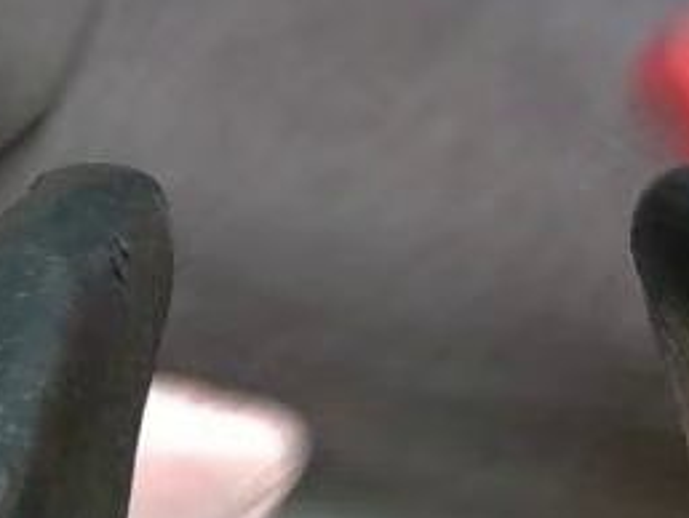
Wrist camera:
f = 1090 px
Of the point at (644, 252) and the point at (247, 33), the camera is farther from the point at (247, 33).
Comparing the point at (682, 252) with the point at (508, 129), the object at greater depth is the point at (508, 129).
Seen from the camera, the point at (263, 257) lies at a depth of 53.3 centimetres.
Measured from the camera, the point at (535, 94) is 54.6 centimetres away.
In camera coordinates, the point at (479, 20) has a depth of 56.2 centimetres.
